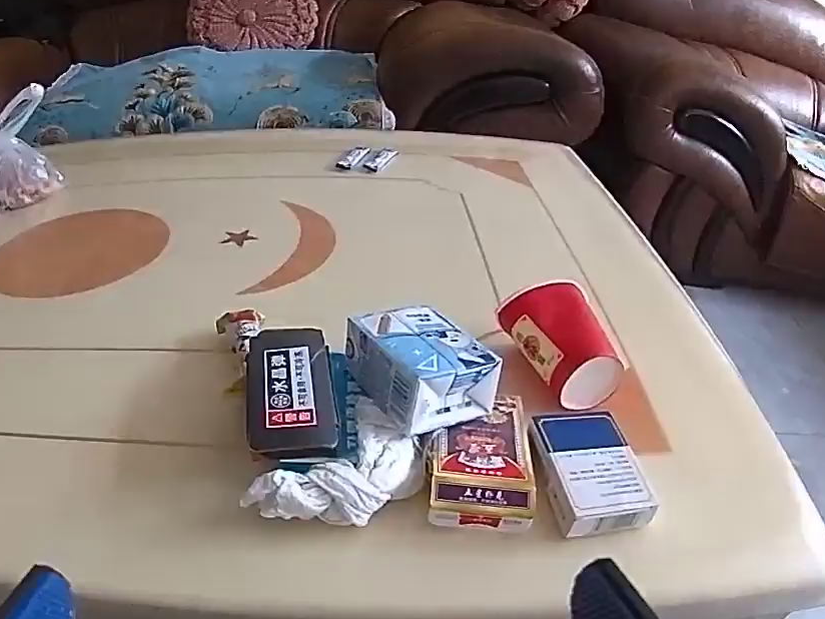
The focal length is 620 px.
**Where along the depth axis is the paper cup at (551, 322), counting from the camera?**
About 414 millimetres.

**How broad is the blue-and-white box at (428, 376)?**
About 92 millimetres.

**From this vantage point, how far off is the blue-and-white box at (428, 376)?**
About 339 millimetres.

